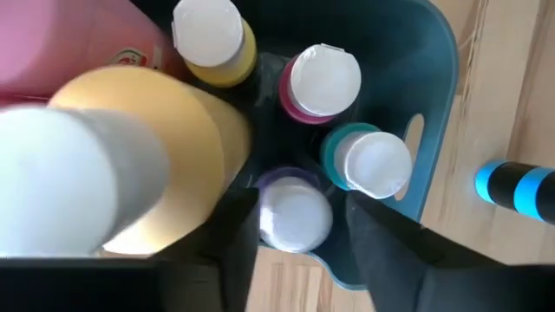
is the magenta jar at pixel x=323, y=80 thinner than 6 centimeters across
Yep
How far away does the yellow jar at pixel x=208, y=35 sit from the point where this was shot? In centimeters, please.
Roughly 10.3 centimeters
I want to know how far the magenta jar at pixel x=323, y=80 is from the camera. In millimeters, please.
Roughly 106 millimeters
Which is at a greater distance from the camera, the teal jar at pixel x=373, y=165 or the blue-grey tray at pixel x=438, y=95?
The blue-grey tray
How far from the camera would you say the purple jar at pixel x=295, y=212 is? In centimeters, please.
Roughly 10.9 centimeters
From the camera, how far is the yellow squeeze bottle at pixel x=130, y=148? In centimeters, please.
Roughly 5.0 centimeters
